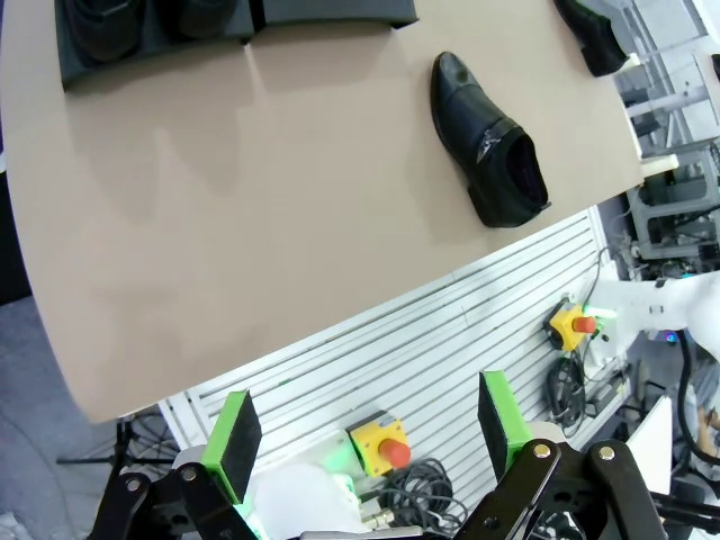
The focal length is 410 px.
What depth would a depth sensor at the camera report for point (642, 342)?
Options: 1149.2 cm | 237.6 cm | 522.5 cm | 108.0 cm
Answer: 237.6 cm
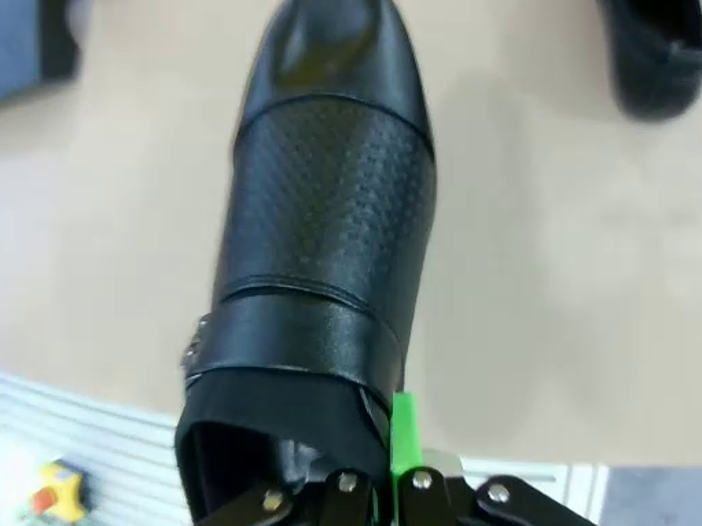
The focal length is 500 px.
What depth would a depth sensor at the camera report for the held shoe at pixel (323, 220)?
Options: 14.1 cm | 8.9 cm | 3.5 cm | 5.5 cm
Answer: 14.1 cm
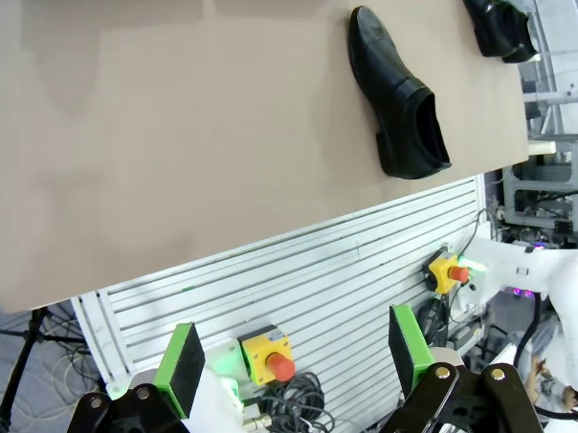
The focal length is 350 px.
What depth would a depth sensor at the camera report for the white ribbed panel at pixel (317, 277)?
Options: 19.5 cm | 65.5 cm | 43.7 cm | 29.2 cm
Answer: 65.5 cm
